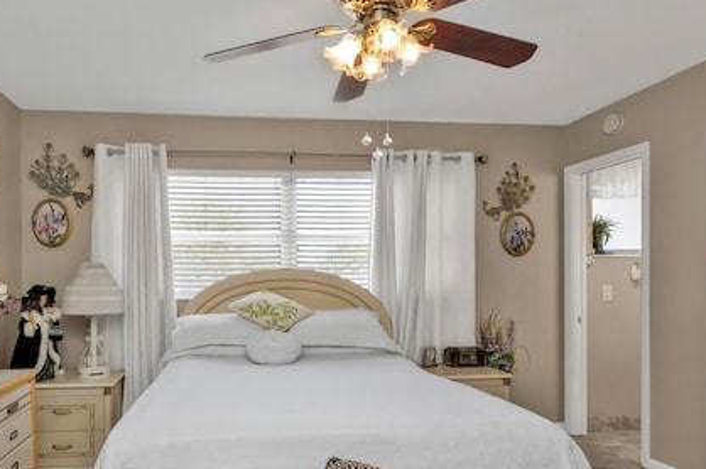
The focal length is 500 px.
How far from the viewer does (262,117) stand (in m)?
3.94

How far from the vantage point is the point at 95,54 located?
273 cm

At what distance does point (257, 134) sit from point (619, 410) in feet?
12.5

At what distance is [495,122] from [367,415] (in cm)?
310

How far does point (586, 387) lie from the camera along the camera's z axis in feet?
14.0

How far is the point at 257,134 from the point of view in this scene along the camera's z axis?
394 cm

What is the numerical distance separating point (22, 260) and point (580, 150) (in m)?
4.41

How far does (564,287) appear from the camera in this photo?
429 centimetres

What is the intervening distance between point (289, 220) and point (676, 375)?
9.16 ft

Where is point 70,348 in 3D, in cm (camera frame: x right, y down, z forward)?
(-214, 86, 352)

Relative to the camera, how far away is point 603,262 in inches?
178

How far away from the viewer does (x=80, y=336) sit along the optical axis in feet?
11.6

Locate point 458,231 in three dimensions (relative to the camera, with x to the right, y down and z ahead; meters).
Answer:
(0.82, -0.01, 4.11)

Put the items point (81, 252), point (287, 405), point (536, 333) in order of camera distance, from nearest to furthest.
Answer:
point (287, 405), point (81, 252), point (536, 333)

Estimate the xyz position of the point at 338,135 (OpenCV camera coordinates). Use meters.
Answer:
(-0.13, -0.78, 4.08)

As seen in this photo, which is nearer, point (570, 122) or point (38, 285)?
point (38, 285)

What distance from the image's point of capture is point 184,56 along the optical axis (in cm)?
281

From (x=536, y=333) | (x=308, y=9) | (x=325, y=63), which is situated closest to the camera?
(x=308, y=9)

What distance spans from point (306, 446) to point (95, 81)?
2.65 meters

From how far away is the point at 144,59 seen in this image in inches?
111

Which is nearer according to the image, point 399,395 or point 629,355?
point 399,395

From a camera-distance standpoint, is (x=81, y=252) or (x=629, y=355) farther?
(x=629, y=355)

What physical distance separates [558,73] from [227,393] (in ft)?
9.01
